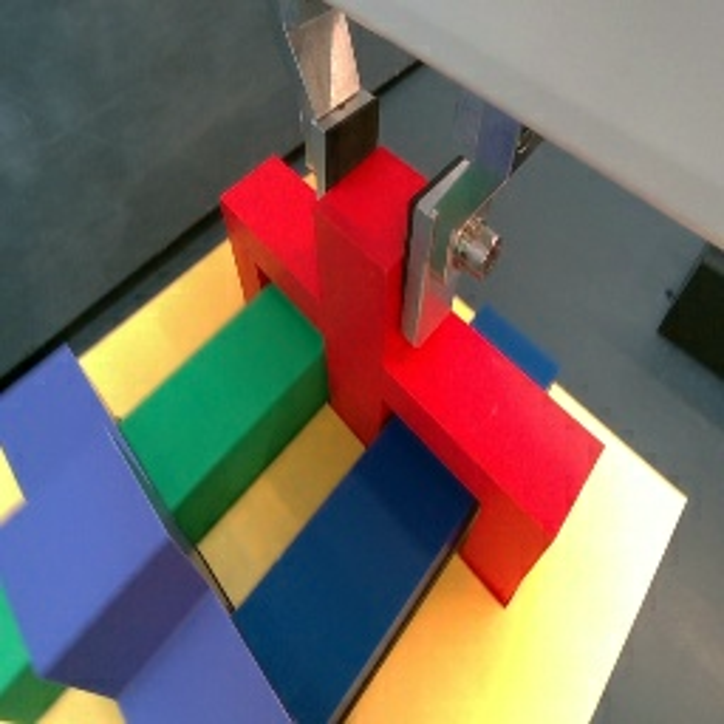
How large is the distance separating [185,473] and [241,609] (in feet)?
0.139

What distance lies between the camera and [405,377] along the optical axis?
138mm

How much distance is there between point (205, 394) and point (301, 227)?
61 mm

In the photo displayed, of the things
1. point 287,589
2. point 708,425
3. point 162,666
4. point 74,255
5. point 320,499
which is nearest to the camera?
point 162,666

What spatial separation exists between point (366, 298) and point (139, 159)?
0.800 feet

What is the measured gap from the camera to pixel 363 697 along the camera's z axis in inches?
5.88

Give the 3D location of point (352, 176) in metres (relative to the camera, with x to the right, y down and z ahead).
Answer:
(0.000, -0.043, 0.134)

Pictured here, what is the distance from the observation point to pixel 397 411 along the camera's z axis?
14.9 cm

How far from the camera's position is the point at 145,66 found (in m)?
0.299

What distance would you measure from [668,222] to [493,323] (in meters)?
0.246

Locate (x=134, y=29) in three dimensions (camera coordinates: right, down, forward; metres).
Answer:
(-0.147, -0.169, 0.294)

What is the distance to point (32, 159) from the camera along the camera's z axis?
268 mm

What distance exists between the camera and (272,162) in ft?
0.615

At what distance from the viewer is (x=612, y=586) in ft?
0.541

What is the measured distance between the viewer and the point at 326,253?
13.6 centimetres

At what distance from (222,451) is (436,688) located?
97 mm

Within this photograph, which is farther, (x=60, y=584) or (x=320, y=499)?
(x=320, y=499)

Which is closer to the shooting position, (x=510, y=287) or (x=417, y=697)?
(x=417, y=697)

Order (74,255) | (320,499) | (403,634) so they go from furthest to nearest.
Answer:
(74,255)
(320,499)
(403,634)

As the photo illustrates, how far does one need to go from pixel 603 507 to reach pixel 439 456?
0.085 m

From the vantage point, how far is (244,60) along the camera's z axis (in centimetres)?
33.5

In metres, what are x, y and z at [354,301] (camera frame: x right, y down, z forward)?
(0.000, -0.014, 0.135)
